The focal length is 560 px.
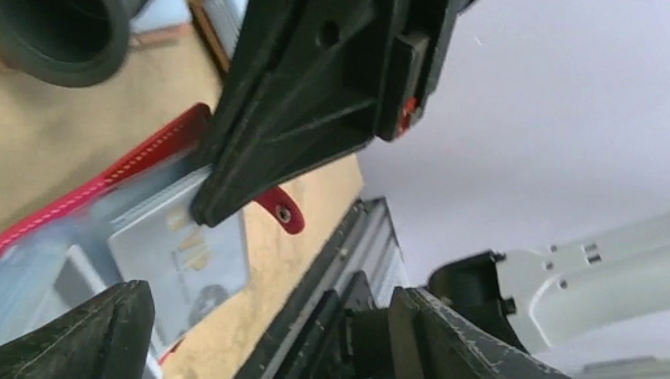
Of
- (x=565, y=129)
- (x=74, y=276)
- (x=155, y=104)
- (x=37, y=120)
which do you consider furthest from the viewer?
(x=565, y=129)

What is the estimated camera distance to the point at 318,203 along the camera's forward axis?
53.3 centimetres

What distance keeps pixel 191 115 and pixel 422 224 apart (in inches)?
22.38

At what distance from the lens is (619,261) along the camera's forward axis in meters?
0.384

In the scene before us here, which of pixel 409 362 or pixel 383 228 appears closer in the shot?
pixel 409 362

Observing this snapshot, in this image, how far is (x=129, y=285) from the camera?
0.131m

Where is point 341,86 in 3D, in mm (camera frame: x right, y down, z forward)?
(2, -39, 217)

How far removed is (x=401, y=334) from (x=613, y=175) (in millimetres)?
620

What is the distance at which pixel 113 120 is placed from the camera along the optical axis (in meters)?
0.272

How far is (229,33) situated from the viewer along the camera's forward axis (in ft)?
1.262

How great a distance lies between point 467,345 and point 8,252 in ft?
0.477

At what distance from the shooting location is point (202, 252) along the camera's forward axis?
0.229m

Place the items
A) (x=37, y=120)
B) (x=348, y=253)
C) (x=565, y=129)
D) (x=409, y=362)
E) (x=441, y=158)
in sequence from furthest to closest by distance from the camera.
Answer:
1. (x=441, y=158)
2. (x=565, y=129)
3. (x=348, y=253)
4. (x=37, y=120)
5. (x=409, y=362)

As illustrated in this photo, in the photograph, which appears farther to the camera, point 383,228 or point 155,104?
point 383,228

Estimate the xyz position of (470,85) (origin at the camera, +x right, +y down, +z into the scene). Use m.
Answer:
(0.159, -0.123, 0.681)

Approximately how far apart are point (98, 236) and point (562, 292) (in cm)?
32.2

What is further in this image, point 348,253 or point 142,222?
point 348,253

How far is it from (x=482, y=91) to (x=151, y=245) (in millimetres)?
553

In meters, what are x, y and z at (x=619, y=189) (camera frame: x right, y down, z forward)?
(0.331, 0.001, 0.676)

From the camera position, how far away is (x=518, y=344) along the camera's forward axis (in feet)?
1.334

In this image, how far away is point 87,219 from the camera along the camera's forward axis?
18.6cm

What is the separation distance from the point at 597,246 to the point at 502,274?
0.067 metres

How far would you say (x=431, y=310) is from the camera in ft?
0.383
